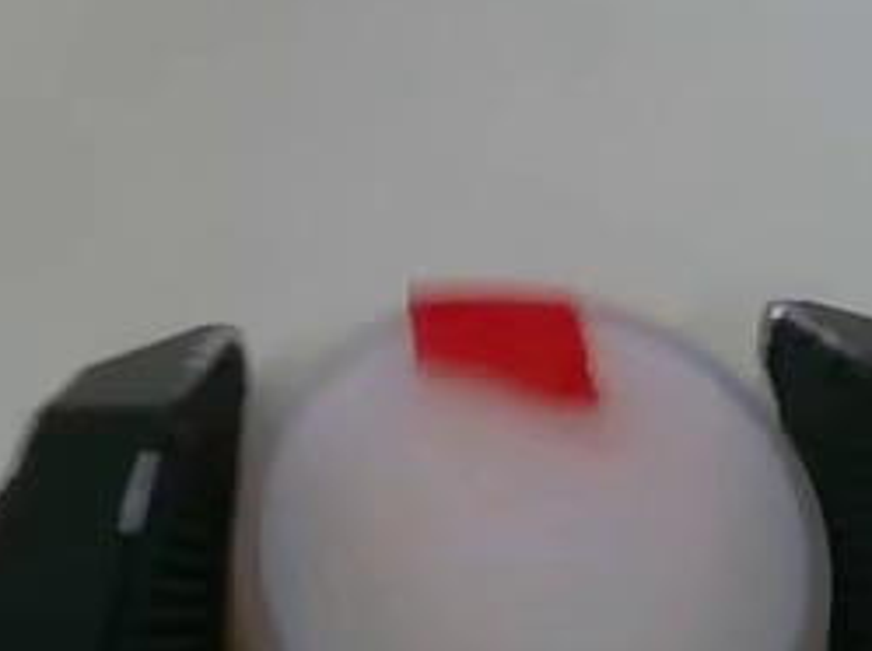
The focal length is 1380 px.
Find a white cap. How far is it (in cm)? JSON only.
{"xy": [534, 631], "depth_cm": 8.1}
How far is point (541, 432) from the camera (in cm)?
9.1
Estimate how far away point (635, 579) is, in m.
0.08
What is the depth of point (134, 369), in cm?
9.1
